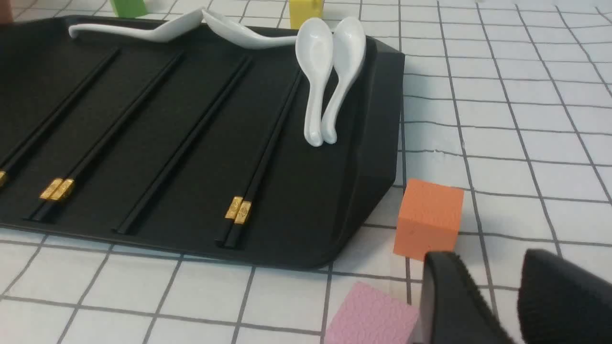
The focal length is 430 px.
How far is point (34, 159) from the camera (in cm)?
37.5
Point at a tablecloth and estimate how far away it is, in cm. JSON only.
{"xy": [526, 119], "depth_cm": 39.2}
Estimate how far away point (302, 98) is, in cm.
42.6
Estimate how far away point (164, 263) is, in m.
0.294
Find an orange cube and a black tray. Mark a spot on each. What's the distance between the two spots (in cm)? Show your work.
Orange cube: at (429, 217), depth ≈ 26.2 cm
Black tray: at (377, 144), depth ≈ 32.8 cm
Difference across the image ≈ 5.4 cm
Depth difference = 32.8 - 26.2 = 6.6 cm
Distance = √(difference across the image² + depth difference²) = √(5.4² + 6.6²) = 8.5 cm
